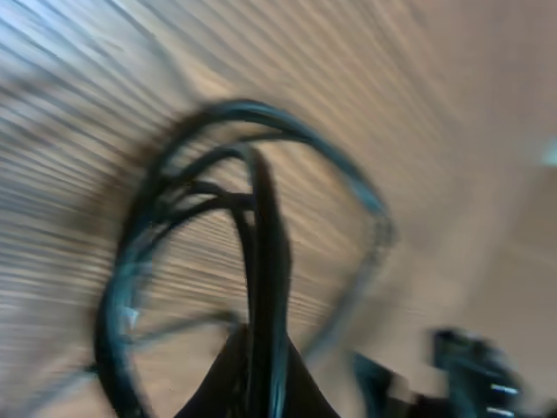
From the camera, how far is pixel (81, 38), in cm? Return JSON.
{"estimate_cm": 11.7}
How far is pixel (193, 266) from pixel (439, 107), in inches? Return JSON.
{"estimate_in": 10.1}
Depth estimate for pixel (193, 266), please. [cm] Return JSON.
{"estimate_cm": 19.7}
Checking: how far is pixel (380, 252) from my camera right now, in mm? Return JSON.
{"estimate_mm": 376}
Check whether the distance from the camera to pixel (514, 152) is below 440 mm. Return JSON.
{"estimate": false}
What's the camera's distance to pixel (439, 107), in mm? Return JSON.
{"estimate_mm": 330}
